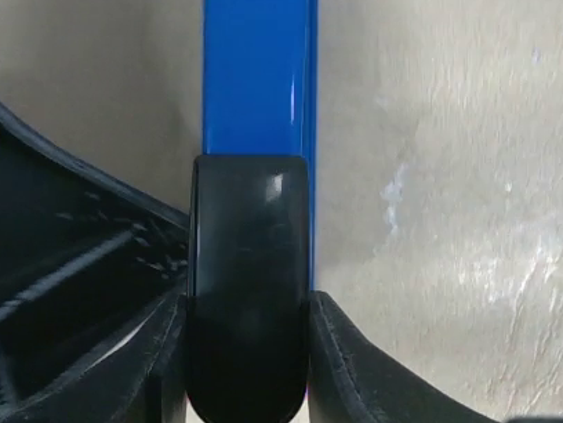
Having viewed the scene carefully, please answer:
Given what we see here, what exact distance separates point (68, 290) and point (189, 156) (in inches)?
2.55

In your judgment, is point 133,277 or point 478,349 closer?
point 133,277

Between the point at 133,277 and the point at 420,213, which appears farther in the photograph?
the point at 420,213

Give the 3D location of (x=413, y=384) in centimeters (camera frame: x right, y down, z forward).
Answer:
(2.0, 2.6, 8.9)

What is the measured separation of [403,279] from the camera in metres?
0.198

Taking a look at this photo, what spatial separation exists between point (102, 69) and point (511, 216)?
13.6cm

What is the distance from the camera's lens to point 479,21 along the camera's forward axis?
181 mm

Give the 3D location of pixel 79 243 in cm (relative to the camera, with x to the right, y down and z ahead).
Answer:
(-5.0, 0.8, 14.6)

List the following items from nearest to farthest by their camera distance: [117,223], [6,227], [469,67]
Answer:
1. [6,227]
2. [117,223]
3. [469,67]

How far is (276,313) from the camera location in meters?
0.131

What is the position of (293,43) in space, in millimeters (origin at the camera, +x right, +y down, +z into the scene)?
(2, -38, 138)

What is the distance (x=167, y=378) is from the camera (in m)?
0.105

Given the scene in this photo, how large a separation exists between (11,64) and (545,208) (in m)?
0.174

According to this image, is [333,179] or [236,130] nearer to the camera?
[236,130]

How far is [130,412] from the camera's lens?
77 mm

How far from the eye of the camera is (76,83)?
188mm

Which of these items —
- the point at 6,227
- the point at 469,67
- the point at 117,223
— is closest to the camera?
the point at 6,227

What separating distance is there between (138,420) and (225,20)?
3.58 inches

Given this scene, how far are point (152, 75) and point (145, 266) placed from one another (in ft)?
0.207

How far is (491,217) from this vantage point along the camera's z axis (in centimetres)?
19.3

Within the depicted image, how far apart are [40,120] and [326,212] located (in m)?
0.096

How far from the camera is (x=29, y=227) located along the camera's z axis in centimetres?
13.6

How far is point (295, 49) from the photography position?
138mm
